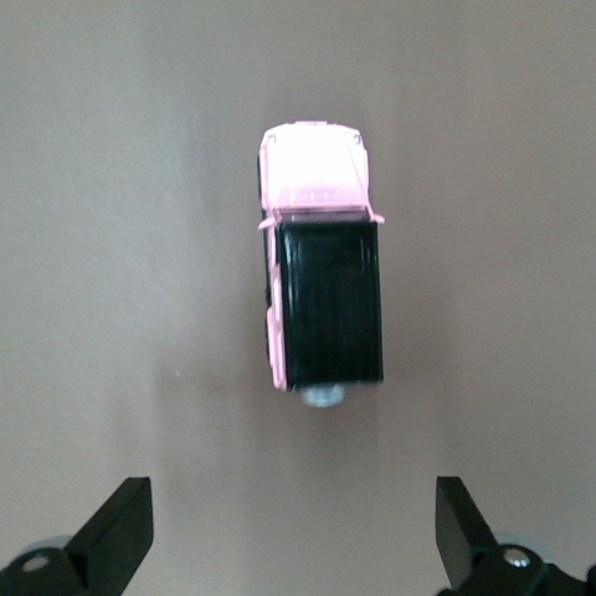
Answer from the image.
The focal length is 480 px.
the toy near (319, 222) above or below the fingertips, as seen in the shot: Above.
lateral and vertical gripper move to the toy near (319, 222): Right 0.8 cm, up 9.0 cm.
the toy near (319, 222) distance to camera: 17.1 cm.
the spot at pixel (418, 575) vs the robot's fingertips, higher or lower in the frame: Lower.
